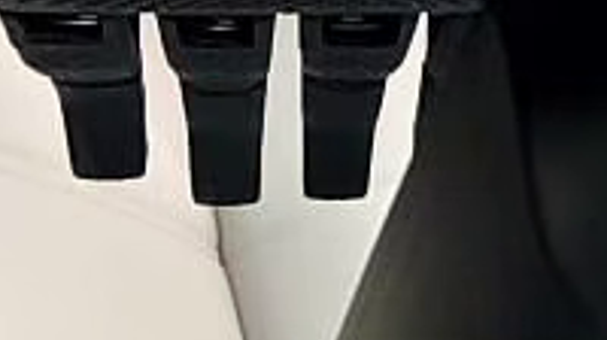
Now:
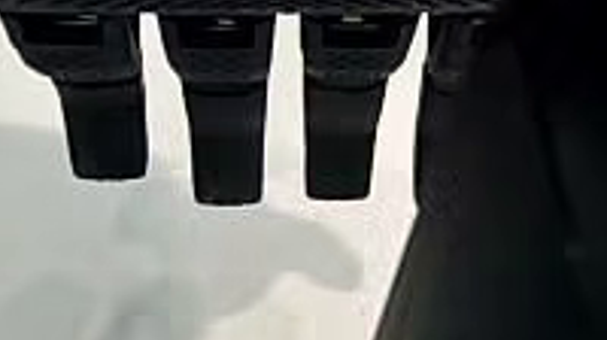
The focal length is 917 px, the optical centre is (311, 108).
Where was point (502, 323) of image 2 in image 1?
on the gripper
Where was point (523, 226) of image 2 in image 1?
on the gripper
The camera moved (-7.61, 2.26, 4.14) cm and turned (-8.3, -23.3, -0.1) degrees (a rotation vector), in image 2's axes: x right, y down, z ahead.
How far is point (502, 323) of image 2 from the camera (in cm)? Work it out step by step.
Same point in image 1: it moves with the camera, so can't triangulate
Estimated depth: about 6.3 cm
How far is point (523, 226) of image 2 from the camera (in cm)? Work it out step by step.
Same point in image 1: it moves with the camera, so can't triangulate
Estimated depth: about 6.0 cm
